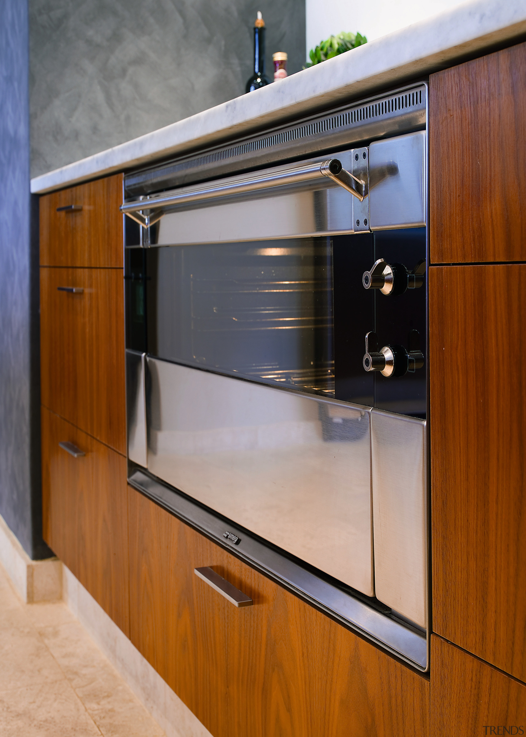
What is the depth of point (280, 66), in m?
1.792
